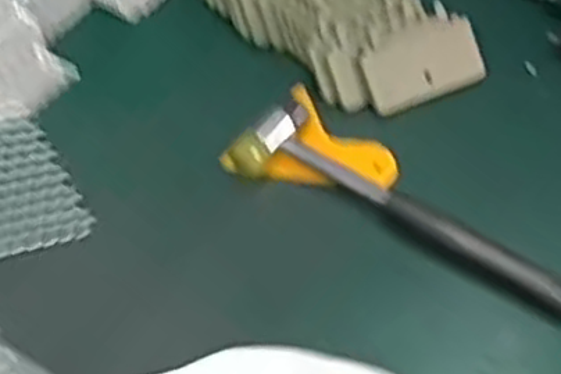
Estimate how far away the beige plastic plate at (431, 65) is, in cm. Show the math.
Edge pixels: (364, 83), (477, 41)
Real span ≈ 8.4 cm
Span in pixels = √((477 - 364)² + (83 - 41)²) = 121 px
Focal length ≈ 900 px
Distance from the camera = focal length · real span / span in pixels = 900 · 8.4 / 121 = 62.5 cm
